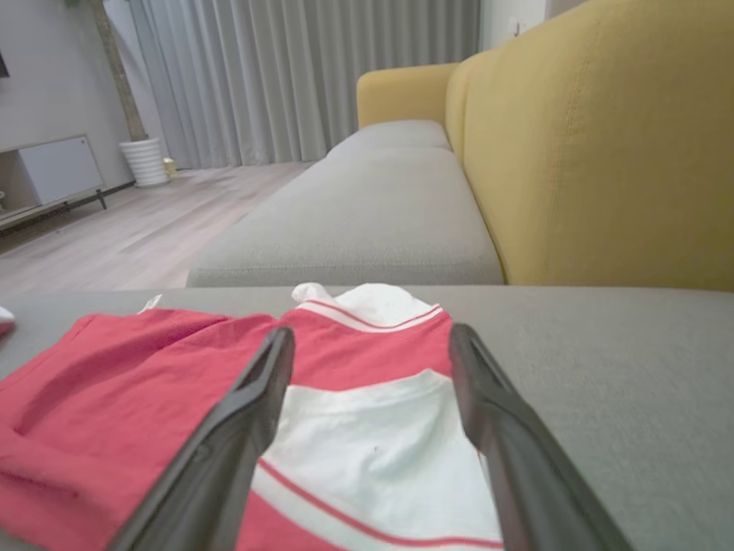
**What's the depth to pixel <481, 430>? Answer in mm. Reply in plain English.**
It's roughly 82mm from the lens.

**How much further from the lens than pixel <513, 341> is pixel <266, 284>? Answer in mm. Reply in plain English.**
Estimated 321mm.

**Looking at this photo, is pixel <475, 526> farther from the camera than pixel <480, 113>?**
No.

